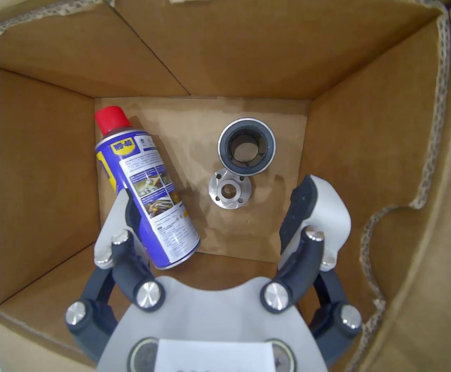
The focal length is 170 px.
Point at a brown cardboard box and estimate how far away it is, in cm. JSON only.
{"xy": [247, 52], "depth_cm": 10.8}
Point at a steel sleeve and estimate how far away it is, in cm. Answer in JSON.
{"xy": [247, 145], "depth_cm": 21.3}
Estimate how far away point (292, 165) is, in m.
0.210
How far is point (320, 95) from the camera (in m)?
0.166
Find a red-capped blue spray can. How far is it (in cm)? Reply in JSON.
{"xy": [147, 190], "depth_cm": 17.7}
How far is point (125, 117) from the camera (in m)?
0.194
